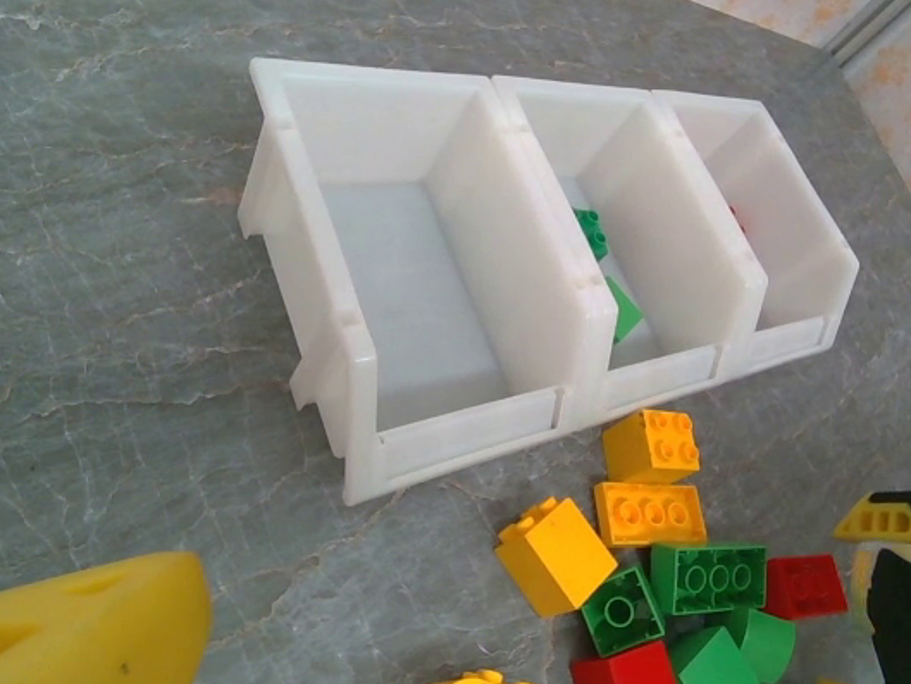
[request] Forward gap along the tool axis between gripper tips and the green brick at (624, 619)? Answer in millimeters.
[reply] Close to 150 mm.
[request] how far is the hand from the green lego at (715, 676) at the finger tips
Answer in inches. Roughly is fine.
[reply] Around 10 in, I'd say.
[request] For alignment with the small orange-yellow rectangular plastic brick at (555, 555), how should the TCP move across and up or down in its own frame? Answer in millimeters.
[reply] It's 9 mm to the right and 143 mm down.
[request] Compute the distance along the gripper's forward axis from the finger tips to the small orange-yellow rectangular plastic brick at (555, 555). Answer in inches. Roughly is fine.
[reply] Close to 6 in.
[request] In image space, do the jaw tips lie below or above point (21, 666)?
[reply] In the camera image, the jaw tips are above point (21, 666).
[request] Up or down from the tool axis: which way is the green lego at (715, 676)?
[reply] In gripper coordinates, pointing straight at the green lego at (715, 676) requires the gripper to move down.
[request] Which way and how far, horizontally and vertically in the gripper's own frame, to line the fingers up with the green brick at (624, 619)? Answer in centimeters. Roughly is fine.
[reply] The sideways and vertical offset from the gripper's axis to the green brick at (624, 619) is 4 cm to the right and 18 cm down.
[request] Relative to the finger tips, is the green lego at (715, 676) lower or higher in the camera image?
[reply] In the camera image, the green lego at (715, 676) appears lower than the finger tips.
